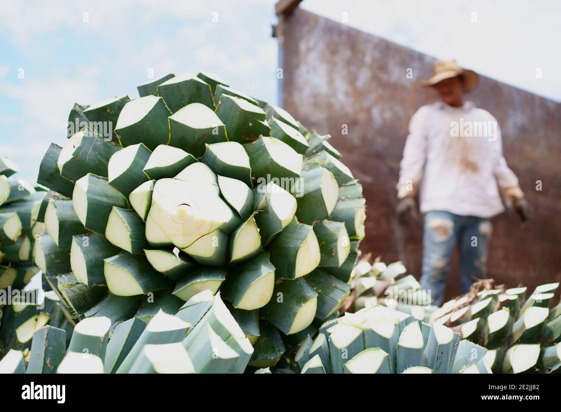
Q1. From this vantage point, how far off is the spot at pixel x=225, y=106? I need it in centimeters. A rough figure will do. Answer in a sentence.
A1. From the viewpoint of this photo, the spot at pixel x=225, y=106 is 131 centimeters away.

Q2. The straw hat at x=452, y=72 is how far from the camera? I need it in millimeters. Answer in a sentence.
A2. From where the picture was taken, the straw hat at x=452, y=72 is about 4004 millimeters away.

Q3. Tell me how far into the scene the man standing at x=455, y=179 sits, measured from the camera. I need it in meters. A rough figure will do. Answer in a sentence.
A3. The distance from the camera to the man standing at x=455, y=179 is 3.83 meters.

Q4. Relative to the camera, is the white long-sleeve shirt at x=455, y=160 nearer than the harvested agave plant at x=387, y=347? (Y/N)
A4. N

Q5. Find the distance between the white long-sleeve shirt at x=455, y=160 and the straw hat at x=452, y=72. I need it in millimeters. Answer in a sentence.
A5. Measured point to point, the white long-sleeve shirt at x=455, y=160 and the straw hat at x=452, y=72 are 588 millimeters apart.

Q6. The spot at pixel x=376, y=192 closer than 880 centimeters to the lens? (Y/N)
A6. Y

